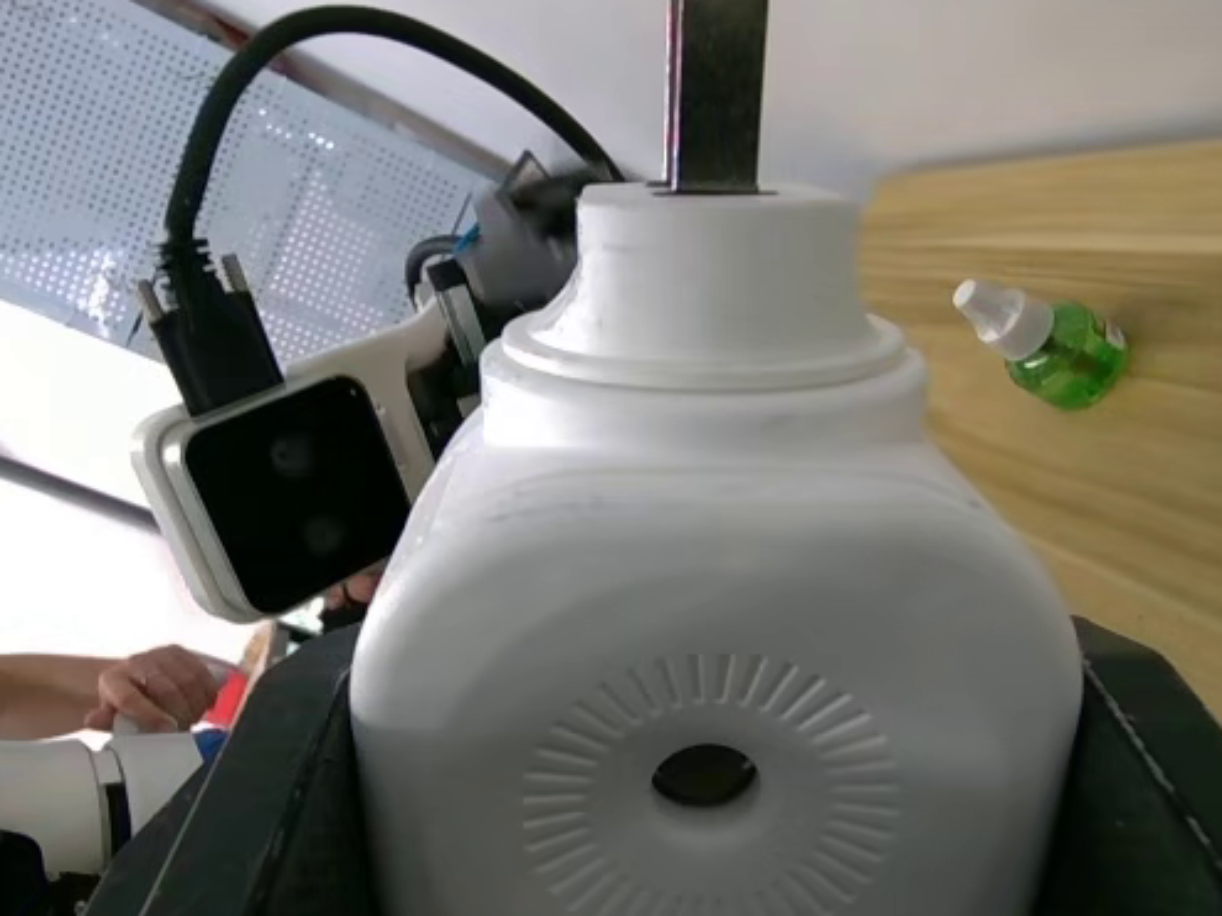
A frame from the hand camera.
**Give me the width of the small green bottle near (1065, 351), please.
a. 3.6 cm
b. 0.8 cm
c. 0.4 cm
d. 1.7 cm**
a. 3.6 cm

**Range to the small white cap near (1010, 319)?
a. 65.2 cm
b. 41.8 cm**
b. 41.8 cm

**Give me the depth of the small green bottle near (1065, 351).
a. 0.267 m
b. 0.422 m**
b. 0.422 m

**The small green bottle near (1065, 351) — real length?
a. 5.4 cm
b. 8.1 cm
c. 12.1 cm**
b. 8.1 cm

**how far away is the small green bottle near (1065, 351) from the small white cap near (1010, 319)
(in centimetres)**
2.9 cm

